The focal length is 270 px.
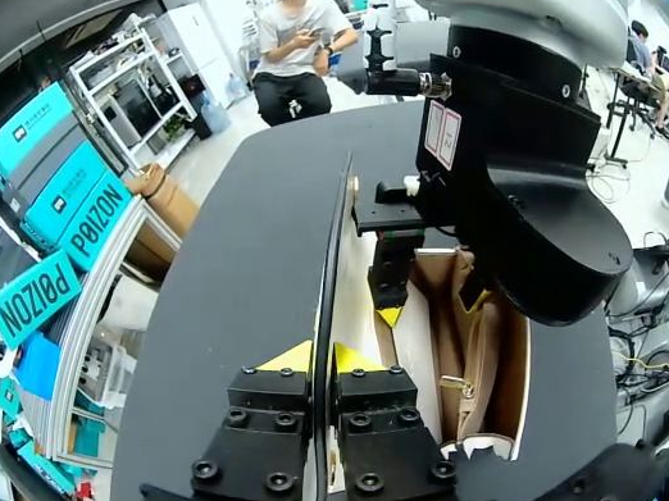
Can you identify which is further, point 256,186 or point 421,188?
point 256,186

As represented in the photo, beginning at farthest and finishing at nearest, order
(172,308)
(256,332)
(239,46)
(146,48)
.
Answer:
(239,46) → (146,48) → (172,308) → (256,332)

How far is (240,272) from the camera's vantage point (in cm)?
39.7

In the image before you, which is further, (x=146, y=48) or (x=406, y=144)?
(x=146, y=48)

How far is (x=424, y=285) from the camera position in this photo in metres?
0.262

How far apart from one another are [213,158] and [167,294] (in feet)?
8.792

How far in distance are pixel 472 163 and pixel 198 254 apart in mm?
467

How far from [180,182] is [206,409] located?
114.33 inches

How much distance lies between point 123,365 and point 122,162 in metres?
2.040

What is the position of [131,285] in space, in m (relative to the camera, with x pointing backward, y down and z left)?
(-0.973, 0.160, 0.918)

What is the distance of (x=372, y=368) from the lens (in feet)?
0.306

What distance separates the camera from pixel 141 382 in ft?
1.047

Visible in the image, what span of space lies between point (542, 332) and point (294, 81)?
1551mm

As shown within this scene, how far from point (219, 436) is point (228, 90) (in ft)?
15.459

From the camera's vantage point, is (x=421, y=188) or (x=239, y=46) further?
(x=239, y=46)

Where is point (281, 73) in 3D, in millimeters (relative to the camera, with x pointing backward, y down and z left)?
(-1270, -993, 288)

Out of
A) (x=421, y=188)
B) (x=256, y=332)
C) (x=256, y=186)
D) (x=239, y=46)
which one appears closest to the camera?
(x=421, y=188)

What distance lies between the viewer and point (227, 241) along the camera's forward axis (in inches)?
17.70

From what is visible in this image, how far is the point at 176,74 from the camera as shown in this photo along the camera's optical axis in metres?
2.700

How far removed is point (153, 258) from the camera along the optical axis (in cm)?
123.9

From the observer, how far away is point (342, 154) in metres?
0.505

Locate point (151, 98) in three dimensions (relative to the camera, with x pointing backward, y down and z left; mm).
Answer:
(-2341, -1852, 2184)

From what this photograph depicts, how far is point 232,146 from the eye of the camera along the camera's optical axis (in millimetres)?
2655
